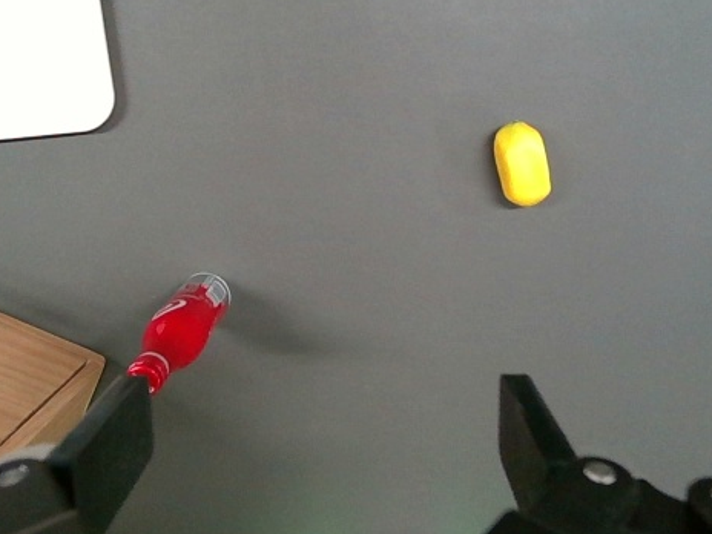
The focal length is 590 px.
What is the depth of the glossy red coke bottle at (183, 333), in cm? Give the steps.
Real size ≈ 5.0 cm
Endpoints: (157, 314), (203, 348)
Size in pixels = √((203 - 157)² + (348 - 314)²) = 57 px
Distance from the camera = focal length · real size / size in pixels = 590 · 5.0 / 57 = 51.8 cm
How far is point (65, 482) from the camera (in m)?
0.104
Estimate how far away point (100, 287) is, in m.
0.614
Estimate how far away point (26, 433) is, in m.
0.482
